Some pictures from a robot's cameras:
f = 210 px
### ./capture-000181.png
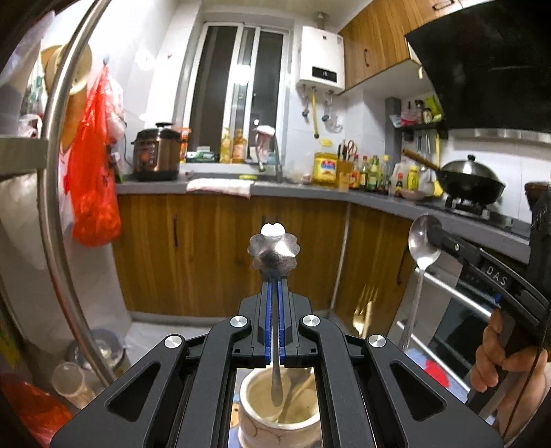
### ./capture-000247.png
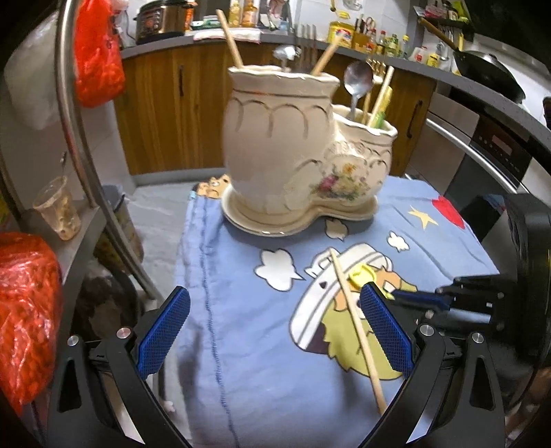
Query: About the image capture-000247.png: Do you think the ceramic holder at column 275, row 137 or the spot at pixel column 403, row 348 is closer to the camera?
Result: spot at pixel column 403, row 348
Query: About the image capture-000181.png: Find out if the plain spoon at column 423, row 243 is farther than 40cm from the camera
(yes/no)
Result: no
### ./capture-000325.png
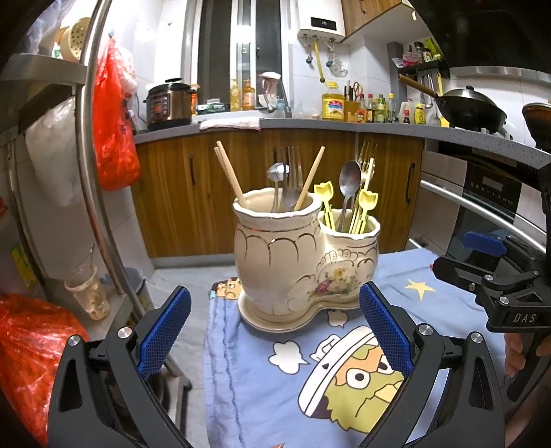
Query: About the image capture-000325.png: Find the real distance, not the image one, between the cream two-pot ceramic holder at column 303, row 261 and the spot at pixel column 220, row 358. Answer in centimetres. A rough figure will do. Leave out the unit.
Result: 14
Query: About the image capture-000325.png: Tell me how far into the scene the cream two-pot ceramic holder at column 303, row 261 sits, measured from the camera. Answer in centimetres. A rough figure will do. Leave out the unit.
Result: 18
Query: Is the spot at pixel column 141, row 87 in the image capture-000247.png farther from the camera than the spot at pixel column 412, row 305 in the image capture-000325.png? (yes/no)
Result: yes
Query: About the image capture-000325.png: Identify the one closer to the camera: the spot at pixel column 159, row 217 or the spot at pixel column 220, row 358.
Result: spot at pixel column 220, row 358
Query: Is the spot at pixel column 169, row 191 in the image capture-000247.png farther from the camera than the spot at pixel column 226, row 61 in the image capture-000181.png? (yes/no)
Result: no
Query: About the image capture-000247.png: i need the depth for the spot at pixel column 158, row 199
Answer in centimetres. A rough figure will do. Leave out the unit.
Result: 100
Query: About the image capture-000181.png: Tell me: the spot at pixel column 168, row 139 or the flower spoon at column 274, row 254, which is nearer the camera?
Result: flower spoon at column 274, row 254
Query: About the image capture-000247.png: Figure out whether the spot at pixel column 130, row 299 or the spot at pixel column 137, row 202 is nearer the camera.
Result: spot at pixel column 130, row 299
